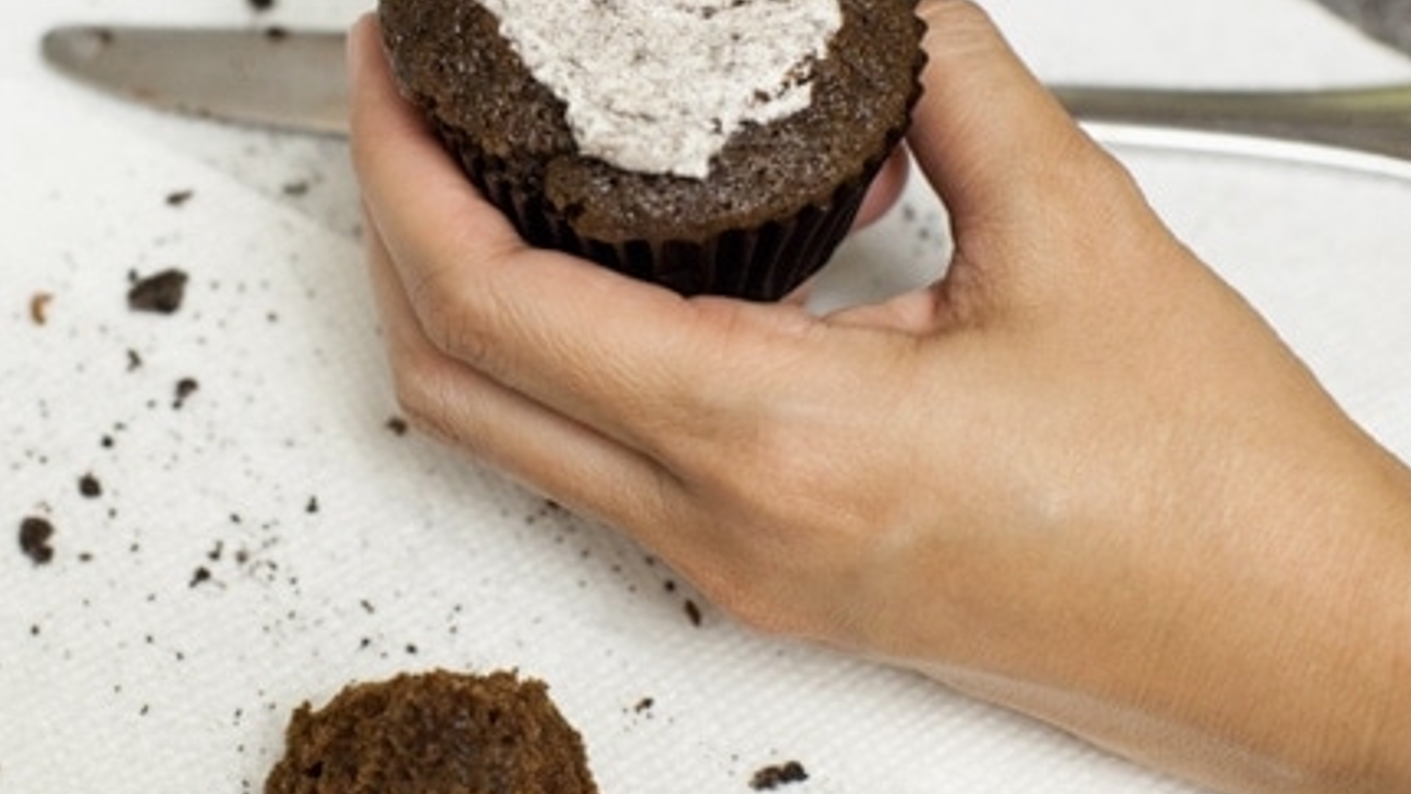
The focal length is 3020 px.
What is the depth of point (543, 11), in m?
0.370
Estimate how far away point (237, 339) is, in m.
0.430
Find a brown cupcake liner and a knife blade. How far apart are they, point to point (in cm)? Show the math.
Brown cupcake liner: pixel (680, 257), depth ≈ 37.5 cm
Knife blade: pixel (214, 70), depth ≈ 44.9 cm
Gap in the image plane ≈ 6.8 cm
Depth gap = 44.9 − 37.5 = 7.4 cm
Distance = √(gap in the image plane² + depth gap²) = √(6.8² + 7.4²) = 10.0 cm
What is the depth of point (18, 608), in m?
0.403
